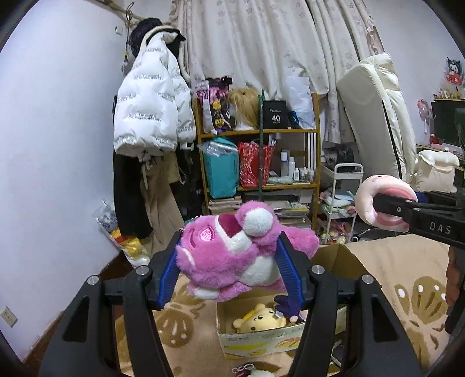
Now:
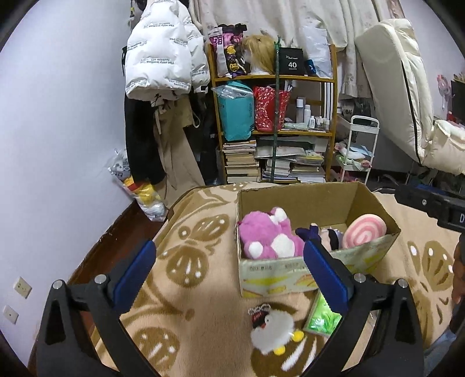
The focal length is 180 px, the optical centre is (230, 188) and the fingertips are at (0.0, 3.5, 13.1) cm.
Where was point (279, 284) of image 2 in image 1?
[260, 348]
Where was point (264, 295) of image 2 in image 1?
[246, 357]
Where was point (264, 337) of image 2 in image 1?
out of view
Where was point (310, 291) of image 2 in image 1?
[292, 350]
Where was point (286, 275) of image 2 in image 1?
[266, 342]
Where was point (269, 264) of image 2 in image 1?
[246, 335]
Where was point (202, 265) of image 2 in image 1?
[188, 327]
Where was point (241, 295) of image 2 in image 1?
[225, 357]
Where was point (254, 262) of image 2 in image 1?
[231, 335]
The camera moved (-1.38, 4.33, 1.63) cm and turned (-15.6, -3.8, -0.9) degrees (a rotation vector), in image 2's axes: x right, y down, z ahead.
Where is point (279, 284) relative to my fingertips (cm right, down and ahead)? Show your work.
Match in image 1: (260, 348)
Lens distortion: significant, but it mostly cancels in the depth
Without the rotation = (260, 348) rotated by (15.6, 3.8, 0.9) degrees = (265, 278)
Shift in x = 265 − 279 = -14 px
Pixels from centre = 265 − 230 = 35 px
Depth = (focal length × move right − pixels from centre × move ahead) ÷ shift = (180 × (-1.38) − 35 × 1.63) ÷ (-14) = (-248.4 − 57.05) ÷ (-14) = -305.45 ÷ (-14) = 21.8 cm
Right of the camera ≈ 6.9 cm
Down from the camera ≈ 13.4 cm
From the fingertips = (right, down, depth) − fingertips = (6.9, 13.4, 21.8) − (0.0, 3.5, 13.1) = (6.9, 9.9, 8.7) cm
Between the fingers? no
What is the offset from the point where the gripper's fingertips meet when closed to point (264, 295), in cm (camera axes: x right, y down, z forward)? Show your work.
Match in image 1: (246, 357)
Lens distortion: too large to triangulate
Depth by eye ≈ 23.0 cm
Right of the camera ≈ 5.1 cm
Down from the camera ≈ 16.0 cm
From the fingertips = (right, down, depth) − fingertips = (5.1, 16.0, 23.0) − (0.0, 3.5, 13.1) = (5.1, 12.5, 9.9) cm
Between the fingers? no
